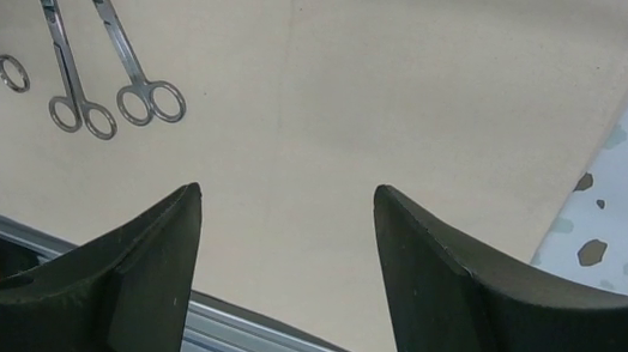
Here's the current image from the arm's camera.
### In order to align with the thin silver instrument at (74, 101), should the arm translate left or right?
Left.

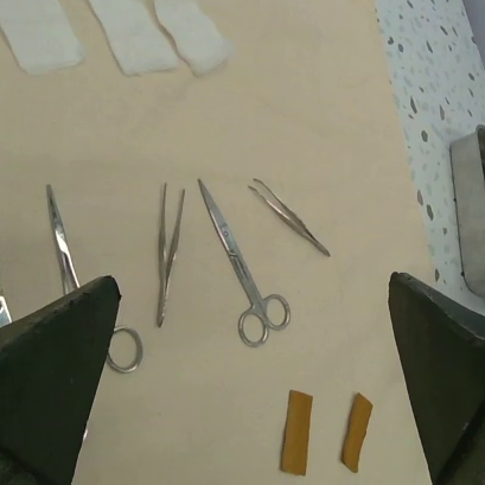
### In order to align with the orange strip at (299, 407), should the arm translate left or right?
Right.

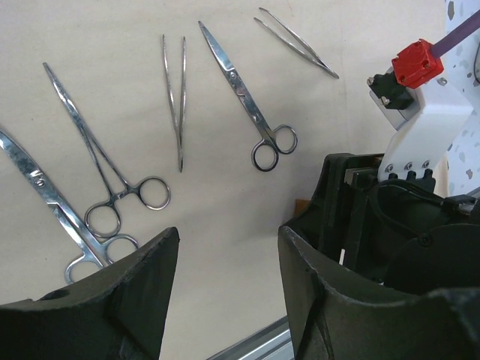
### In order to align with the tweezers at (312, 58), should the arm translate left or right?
Right.

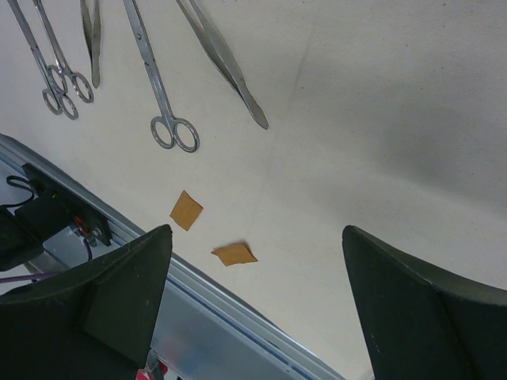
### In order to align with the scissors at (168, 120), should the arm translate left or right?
Left.

